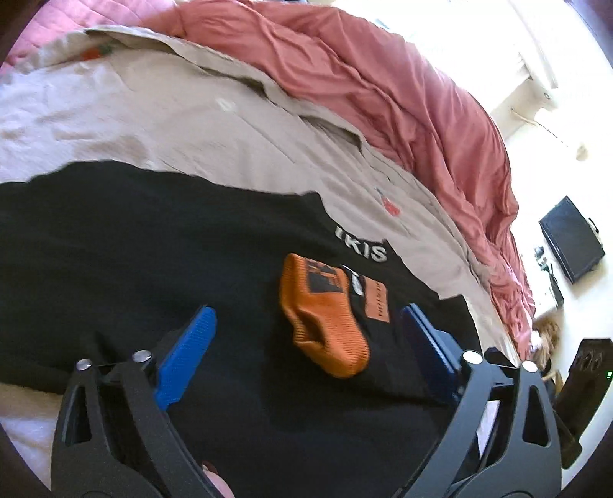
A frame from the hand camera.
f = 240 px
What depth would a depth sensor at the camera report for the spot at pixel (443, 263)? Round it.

about 44 centimetres

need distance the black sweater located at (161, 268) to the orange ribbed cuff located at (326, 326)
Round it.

about 10 centimetres

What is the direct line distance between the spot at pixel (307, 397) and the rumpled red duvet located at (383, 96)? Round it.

about 57 centimetres

